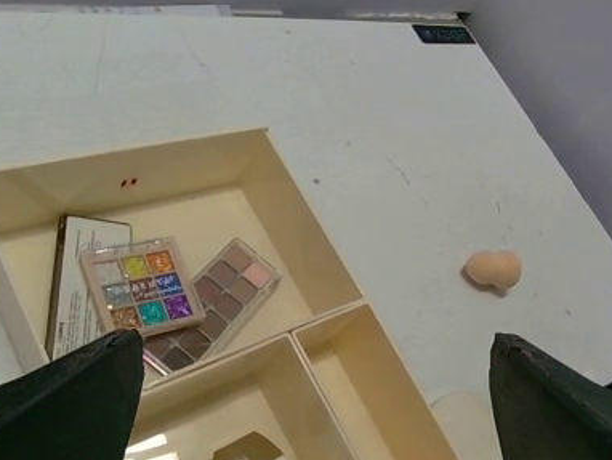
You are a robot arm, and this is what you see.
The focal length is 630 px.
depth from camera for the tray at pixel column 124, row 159 The depth is 45.6 cm.
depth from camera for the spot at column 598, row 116 The depth is 82.4 cm.
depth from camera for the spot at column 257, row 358 The depth is 43.0 cm.
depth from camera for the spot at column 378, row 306 The depth is 56.4 cm.
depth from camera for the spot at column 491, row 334 The depth is 60.4 cm.
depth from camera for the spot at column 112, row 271 The depth is 45.2 cm.
